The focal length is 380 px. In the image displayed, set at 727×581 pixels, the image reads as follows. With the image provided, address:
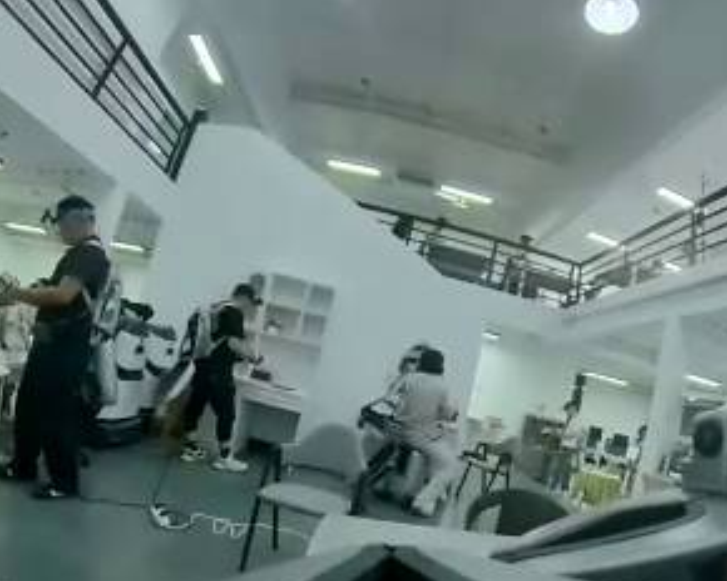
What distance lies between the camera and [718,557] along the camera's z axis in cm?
6.9

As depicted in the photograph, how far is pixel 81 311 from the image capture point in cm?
184.7

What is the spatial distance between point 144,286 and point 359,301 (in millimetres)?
2454

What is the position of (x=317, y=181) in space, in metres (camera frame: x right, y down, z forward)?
(-0.519, -1.230, 4.275)

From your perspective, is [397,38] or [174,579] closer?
[174,579]

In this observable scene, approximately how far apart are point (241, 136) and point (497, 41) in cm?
352.1

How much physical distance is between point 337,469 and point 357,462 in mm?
123

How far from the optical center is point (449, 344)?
399.4 centimetres

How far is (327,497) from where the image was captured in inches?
64.77

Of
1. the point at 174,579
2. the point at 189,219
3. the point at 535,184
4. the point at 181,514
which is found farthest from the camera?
the point at 535,184

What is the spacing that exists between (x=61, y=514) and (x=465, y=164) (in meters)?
7.944

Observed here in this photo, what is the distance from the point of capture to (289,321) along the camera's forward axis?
3894 mm

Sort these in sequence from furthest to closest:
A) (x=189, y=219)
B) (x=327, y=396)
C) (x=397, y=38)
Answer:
1. (x=397, y=38)
2. (x=189, y=219)
3. (x=327, y=396)

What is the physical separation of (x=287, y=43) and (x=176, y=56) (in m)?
1.752

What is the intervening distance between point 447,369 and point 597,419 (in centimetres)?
337.9

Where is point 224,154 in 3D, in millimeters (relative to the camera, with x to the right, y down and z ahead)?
(-1657, -1669, 4450)

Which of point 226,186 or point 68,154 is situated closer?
point 68,154

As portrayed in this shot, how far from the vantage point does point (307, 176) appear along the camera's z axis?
4.288m

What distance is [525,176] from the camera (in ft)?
23.407

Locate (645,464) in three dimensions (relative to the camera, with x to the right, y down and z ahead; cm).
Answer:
(271.8, 157.9, 283.3)

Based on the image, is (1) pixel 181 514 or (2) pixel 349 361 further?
(2) pixel 349 361

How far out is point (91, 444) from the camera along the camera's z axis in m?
2.413

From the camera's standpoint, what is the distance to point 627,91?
14.050 feet
